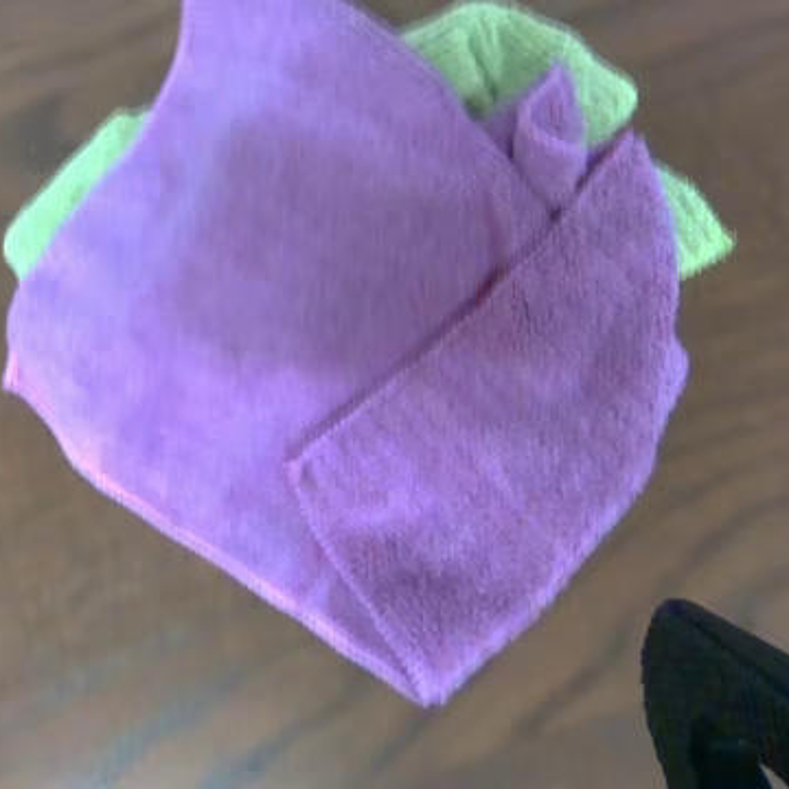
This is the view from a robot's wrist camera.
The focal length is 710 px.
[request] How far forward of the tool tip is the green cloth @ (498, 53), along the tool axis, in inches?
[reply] 8.0 in in the pointing direction.
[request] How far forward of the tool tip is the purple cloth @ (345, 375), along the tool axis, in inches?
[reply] 6.0 in in the pointing direction.
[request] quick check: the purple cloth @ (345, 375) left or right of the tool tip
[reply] Right for the purple cloth @ (345, 375).
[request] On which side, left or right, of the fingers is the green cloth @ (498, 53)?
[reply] Right, no doubt.
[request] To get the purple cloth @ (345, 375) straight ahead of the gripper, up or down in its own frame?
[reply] It's down.
